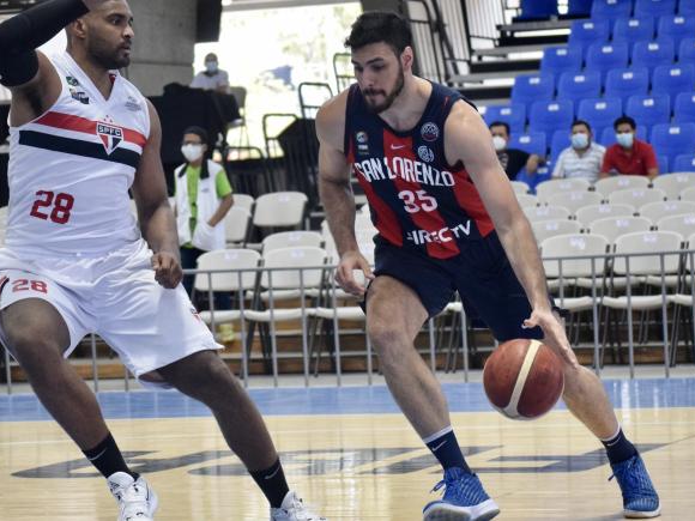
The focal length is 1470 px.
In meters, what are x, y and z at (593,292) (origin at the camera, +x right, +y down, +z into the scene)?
(1.83, 0.24, 10.98)

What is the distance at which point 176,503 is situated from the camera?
19.5 feet

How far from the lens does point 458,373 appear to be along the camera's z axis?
12.4 meters

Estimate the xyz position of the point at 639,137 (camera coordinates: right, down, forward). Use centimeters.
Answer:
(343, -145, 1742)

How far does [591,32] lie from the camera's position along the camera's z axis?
20454mm

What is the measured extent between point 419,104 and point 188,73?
700 inches

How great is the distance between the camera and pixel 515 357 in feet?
15.9

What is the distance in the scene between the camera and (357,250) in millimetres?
5549

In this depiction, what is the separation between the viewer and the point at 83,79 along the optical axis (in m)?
5.12

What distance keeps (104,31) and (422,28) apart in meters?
16.8

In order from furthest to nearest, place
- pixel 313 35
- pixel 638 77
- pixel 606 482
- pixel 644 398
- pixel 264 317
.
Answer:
pixel 313 35 → pixel 638 77 → pixel 264 317 → pixel 644 398 → pixel 606 482

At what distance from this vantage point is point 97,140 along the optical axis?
5103 millimetres

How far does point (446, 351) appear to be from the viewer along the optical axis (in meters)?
12.5

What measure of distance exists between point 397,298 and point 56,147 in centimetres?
131

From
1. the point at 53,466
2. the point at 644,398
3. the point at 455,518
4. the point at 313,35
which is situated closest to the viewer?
the point at 455,518

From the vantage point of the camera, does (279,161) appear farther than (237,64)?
No

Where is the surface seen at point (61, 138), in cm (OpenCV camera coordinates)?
(-98, -42, 505)

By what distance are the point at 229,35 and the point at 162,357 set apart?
28.3m

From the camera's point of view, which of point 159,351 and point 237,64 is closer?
point 159,351

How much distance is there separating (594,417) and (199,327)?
1.41 m

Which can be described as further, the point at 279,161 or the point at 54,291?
the point at 279,161

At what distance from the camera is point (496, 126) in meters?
15.7

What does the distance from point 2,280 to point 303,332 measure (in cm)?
670
